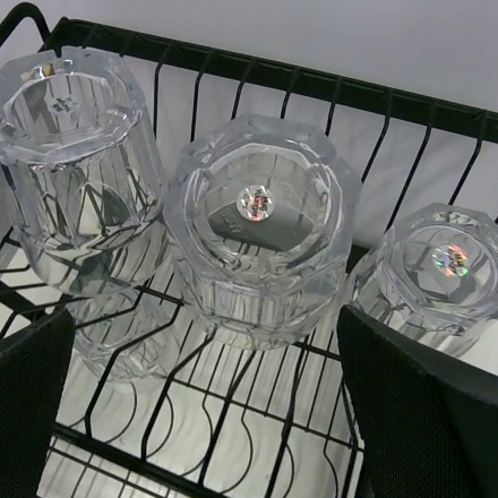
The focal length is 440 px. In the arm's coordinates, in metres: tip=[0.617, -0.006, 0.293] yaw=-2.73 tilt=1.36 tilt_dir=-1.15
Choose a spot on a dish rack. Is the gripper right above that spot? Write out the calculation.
Dish rack: pixel (243, 443)
Going straight down, the gripper lands at: (223, 422)
Error right in the image ~ 0.017 m
Error up in the image ~ -0.015 m
Image right, in the arm's axes = (cos(yaw), sin(yaw)) = (cos(-2.73), sin(-2.73)) = (-0.916, -0.400)
Image up, in the arm's axes = (-sin(yaw), cos(yaw)) = (0.400, -0.916)
Move = error right * image right + error up * image up = 0.017 * (-0.916, -0.400) + (-0.015) * (0.400, -0.916) = (-0.022, 0.007) m
Goal = tip + move = (0.617, -0.006) + (-0.022, 0.007) = (0.595, 0.001) m
Distance to move = sqrt((-0.022)**2 + 0.007**2) = 0.023 m
Lined up (within 0.02 m)? 0.023 >= 0.02, so no
